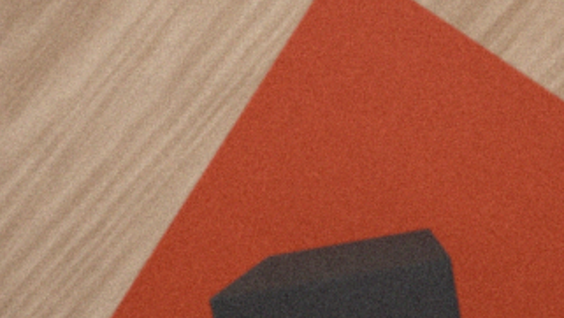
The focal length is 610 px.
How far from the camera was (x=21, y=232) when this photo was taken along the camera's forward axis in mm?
276

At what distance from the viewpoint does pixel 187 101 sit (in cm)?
26.5

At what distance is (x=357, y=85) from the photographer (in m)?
0.25

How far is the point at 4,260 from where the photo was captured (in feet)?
0.91

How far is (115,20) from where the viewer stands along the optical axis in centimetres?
27.1

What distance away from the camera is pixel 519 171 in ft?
0.79

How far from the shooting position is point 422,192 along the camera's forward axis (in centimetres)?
24.7
